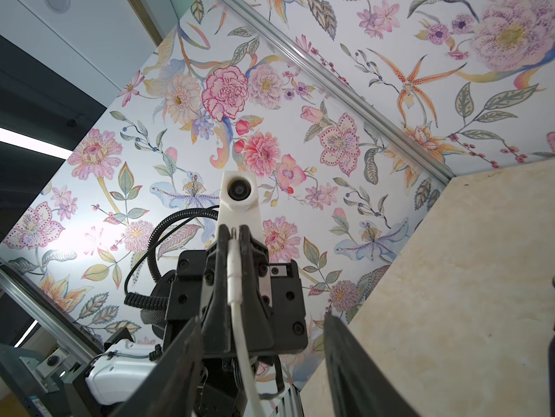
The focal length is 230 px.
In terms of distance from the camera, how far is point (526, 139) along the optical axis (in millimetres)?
484

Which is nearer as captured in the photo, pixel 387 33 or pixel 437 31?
pixel 437 31

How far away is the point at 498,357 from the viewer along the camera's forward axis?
0.336 meters

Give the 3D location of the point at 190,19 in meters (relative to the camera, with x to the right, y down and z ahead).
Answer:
(-0.278, -0.563, 0.710)

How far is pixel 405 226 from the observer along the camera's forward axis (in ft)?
2.443

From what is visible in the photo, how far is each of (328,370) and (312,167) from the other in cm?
66.9

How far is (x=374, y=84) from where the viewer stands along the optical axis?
0.632 meters

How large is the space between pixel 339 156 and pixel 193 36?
58.4 centimetres

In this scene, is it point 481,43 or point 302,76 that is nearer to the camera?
point 481,43

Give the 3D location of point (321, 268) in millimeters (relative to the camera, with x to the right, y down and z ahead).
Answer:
(132, 170, 730)

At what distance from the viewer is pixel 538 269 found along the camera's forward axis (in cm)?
36.0

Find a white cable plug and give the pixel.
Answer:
[233,267]

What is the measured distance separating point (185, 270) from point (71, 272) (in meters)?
0.765

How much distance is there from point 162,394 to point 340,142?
2.478ft

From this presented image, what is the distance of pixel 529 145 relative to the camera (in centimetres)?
49.1

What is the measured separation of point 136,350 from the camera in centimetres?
31.6

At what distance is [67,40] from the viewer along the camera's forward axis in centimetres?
141.4

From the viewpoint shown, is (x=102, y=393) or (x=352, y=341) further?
(x=102, y=393)
